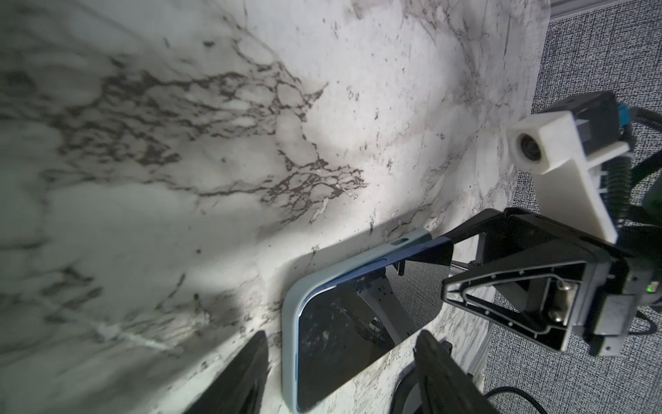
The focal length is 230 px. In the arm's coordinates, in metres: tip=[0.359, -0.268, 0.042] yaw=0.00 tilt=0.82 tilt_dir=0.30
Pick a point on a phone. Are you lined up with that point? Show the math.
Phone: pixel (344, 333)
Where the gripper would land if lowered vertically: (302, 318)
Gap right in the picture ≈ 0.025 m
Gap up in the picture ≈ -0.022 m
Picture right, in the arm's axes = (cos(yaw), sin(yaw)) = (cos(0.00), sin(0.00)) = (1.000, 0.000)
Picture up, in the arm's axes = (-sin(yaw), cos(yaw)) = (0.000, 1.000)
Move = gap right × picture right + gap up × picture up = 0.025 × (1.000, 0.000) + (-0.022) × (0.000, 1.000) = (0.025, -0.022) m
New position = tip + move = (0.359, -0.268) + (0.025, -0.022) = (0.384, -0.290) m
Length of the move = √(0.025² + (-0.022)²) = 0.033 m
Lined up (within 0.02 m)? 0.033 ≥ 0.02, so no
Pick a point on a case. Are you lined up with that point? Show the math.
Case: pixel (290, 341)
Where the gripper would land if lowered vertically: (302, 318)
Gap right in the picture ≈ -0.005 m
Gap up in the picture ≈ -0.011 m
Picture right, in the arm's axes = (cos(yaw), sin(yaw)) = (cos(0.00), sin(0.00)) = (1.000, 0.000)
Picture up, in the arm's axes = (-sin(yaw), cos(yaw)) = (0.000, 1.000)
Move = gap right × picture right + gap up × picture up = -0.005 × (1.000, 0.000) + (-0.011) × (0.000, 1.000) = (-0.005, -0.011) m
New position = tip + move = (0.359, -0.268) + (-0.005, -0.011) = (0.354, -0.279) m
Length of the move = √((-0.005)² + (-0.011)²) = 0.012 m
Lined up (within 0.02 m)? 0.012 < 0.02, so yes
